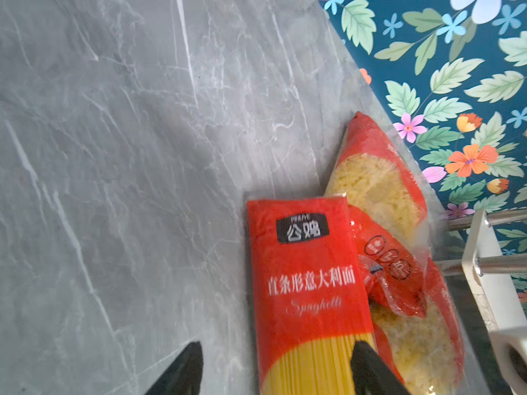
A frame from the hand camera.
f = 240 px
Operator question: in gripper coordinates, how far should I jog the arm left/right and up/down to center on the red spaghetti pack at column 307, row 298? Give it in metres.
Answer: Go 0.021 metres right and 0.040 metres down.
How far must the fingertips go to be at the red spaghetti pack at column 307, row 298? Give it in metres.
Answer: I estimate 0.084 metres.
